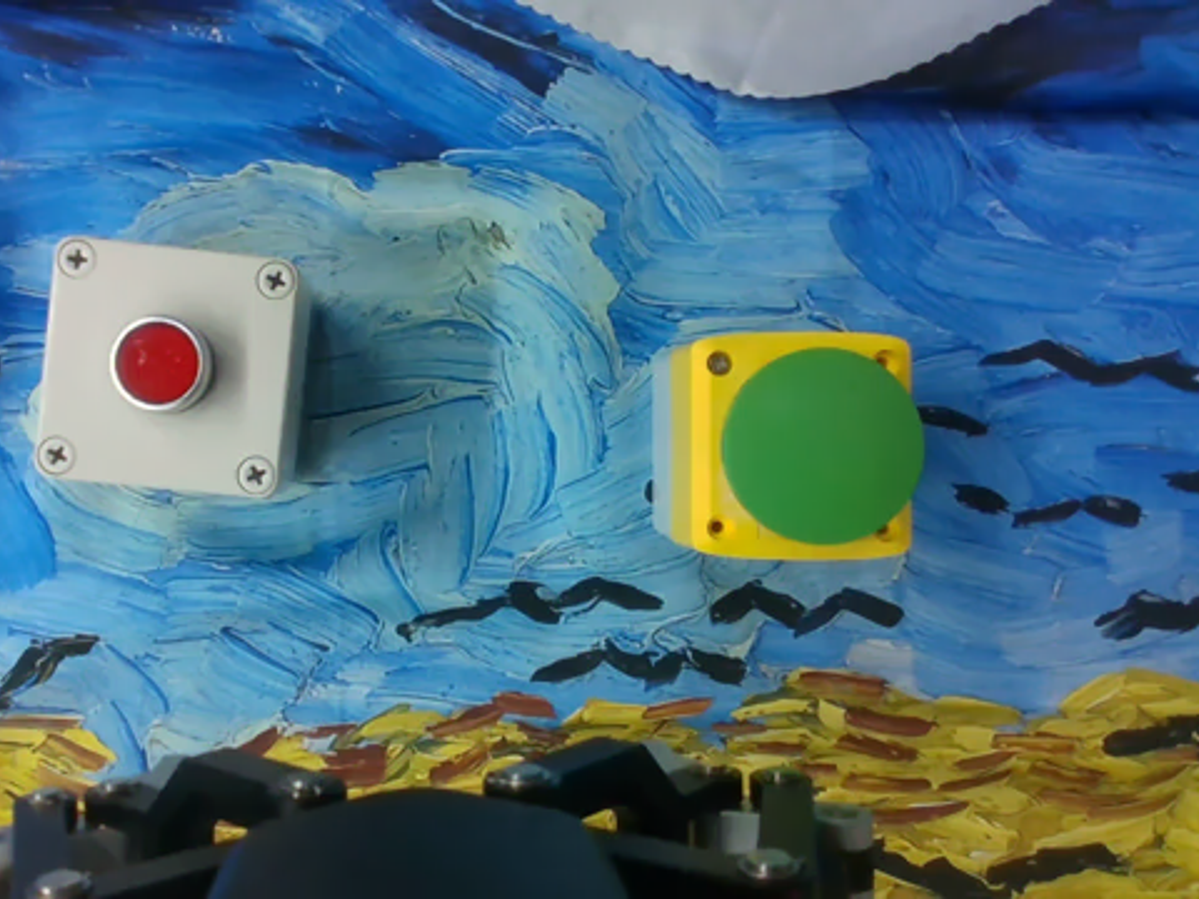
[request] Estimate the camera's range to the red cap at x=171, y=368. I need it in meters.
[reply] 0.329m
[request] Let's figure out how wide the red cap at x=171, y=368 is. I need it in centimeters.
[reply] 2.7cm
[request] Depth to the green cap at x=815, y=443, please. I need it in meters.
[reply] 0.342m
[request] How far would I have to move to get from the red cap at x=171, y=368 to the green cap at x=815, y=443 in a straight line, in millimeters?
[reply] 194mm
